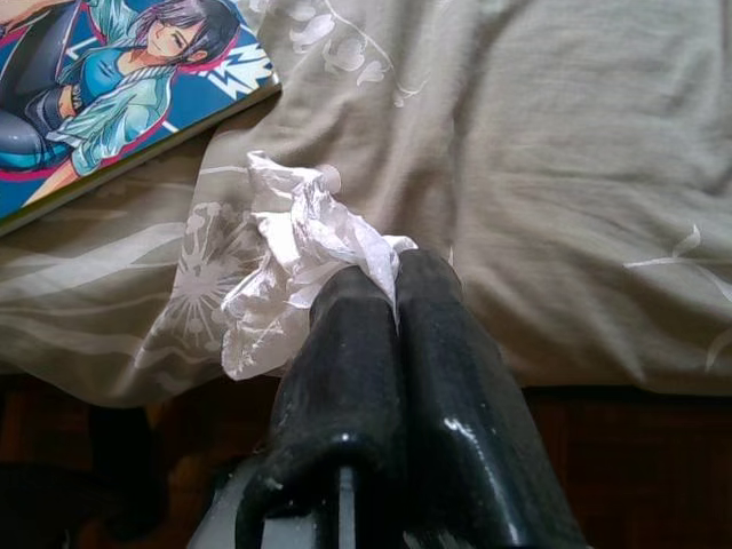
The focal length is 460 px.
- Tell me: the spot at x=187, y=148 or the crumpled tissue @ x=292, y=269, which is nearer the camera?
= crumpled tissue @ x=292, y=269
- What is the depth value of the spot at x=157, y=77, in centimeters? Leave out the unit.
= 25.7
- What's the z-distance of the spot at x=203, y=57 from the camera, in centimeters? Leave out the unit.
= 26.0
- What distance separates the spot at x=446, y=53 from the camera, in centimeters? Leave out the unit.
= 27.6
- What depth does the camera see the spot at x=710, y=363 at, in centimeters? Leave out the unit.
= 28.2
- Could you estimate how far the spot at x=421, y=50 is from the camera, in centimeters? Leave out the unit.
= 27.6
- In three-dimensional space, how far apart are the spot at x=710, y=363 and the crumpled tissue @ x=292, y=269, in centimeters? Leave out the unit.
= 29.0
